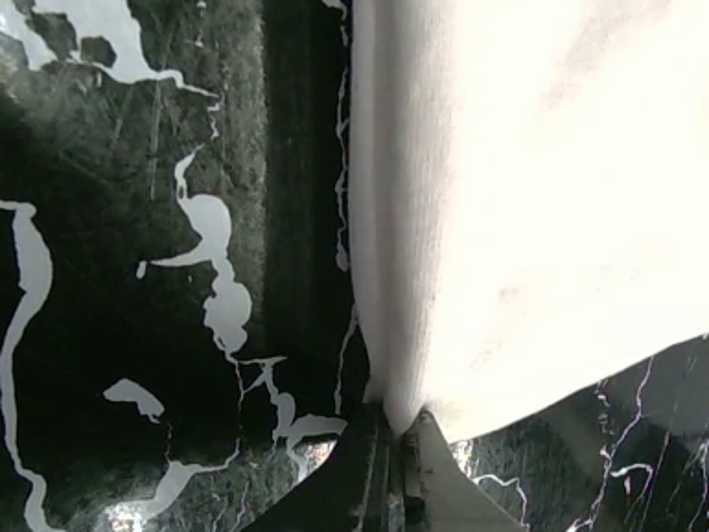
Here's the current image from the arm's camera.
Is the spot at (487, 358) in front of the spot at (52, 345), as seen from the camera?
no
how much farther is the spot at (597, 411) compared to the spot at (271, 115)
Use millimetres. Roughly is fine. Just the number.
107
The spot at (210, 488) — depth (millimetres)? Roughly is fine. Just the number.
130
